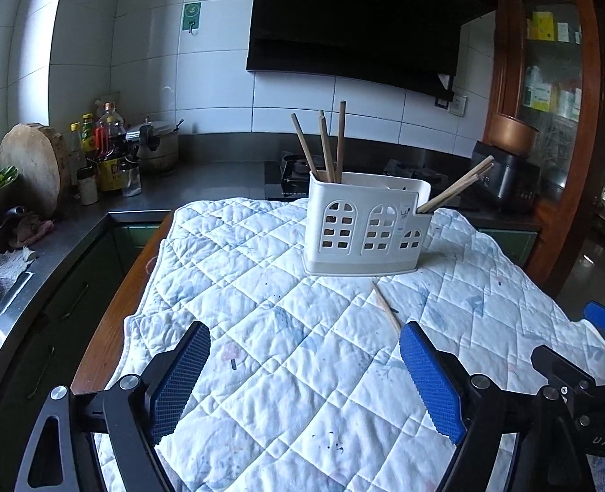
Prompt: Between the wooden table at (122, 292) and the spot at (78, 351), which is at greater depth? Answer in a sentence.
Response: In this photo, of the wooden table at (122, 292) and the spot at (78, 351), the more distant one is the spot at (78, 351).

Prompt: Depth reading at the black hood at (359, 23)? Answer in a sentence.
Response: The black hood at (359, 23) sits 79.2 centimeters from the camera.

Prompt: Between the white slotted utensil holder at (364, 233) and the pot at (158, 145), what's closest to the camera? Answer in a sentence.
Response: Weighing the white slotted utensil holder at (364, 233) against the pot at (158, 145) for camera distance, the nearer is the white slotted utensil holder.

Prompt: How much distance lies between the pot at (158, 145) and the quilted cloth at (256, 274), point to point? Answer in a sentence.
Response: A straight line from the pot at (158, 145) to the quilted cloth at (256, 274) would be 72.2 centimeters long.

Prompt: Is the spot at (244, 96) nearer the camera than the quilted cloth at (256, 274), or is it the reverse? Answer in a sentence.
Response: Comparing the spot at (244, 96) with the quilted cloth at (256, 274), the nearer to the camera is the quilted cloth at (256, 274).

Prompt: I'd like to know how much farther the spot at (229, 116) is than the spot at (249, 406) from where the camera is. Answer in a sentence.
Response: Behind the spot at (249, 406), at a greater camera distance, sits the spot at (229, 116), by 79.9 centimeters.

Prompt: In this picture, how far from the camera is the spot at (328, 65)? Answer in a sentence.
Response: Measured from the camera, the spot at (328, 65) is 90.8 centimeters away.

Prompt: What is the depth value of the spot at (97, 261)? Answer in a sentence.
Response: The spot at (97, 261) is at a depth of 55.8 centimeters.

